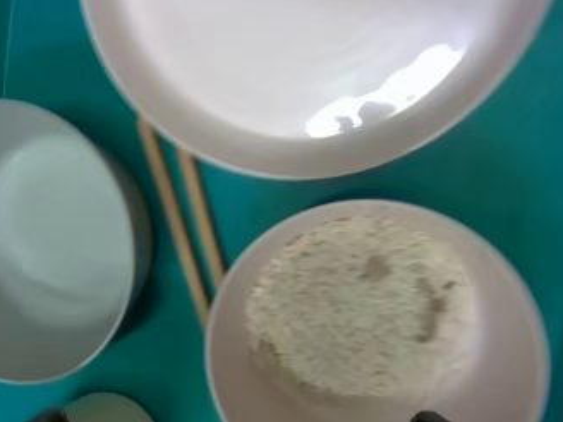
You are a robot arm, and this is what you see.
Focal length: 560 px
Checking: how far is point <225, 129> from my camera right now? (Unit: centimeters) 24.1
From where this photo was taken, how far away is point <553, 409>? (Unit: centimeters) 23.7
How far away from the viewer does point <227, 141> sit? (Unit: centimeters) 23.8
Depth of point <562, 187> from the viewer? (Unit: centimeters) 23.2
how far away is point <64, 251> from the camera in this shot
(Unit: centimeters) 26.6
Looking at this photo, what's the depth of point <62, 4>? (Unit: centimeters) 25.8
